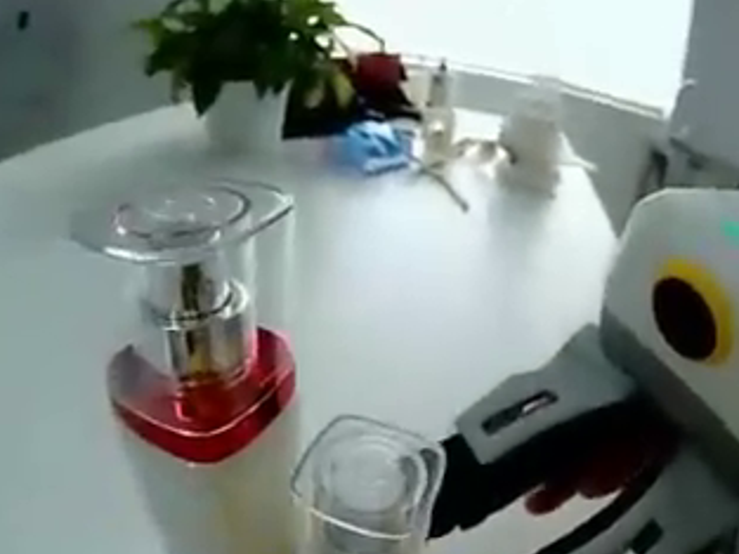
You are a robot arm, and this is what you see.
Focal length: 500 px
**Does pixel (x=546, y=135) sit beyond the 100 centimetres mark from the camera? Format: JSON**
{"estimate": false}

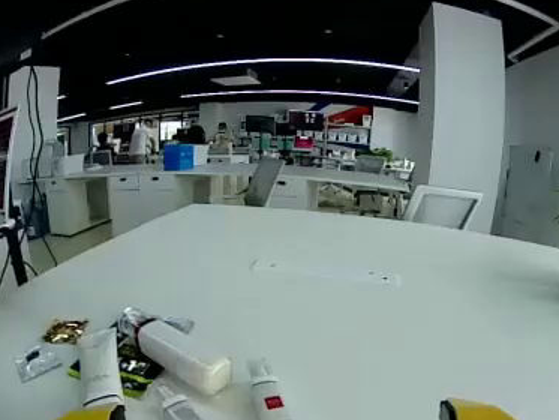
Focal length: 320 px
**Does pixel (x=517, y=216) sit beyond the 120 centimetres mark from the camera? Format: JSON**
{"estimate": true}

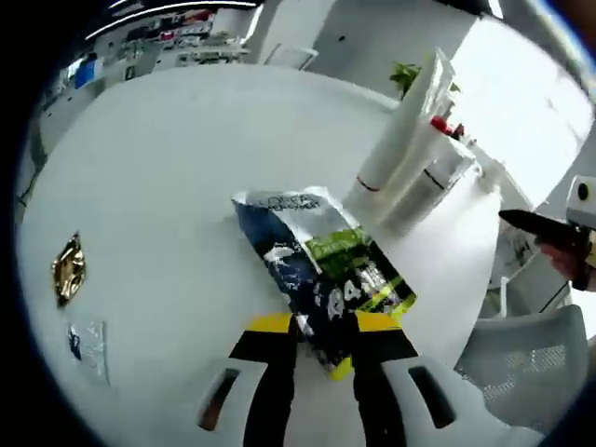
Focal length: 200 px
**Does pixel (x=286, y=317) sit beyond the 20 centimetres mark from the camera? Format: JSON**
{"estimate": false}

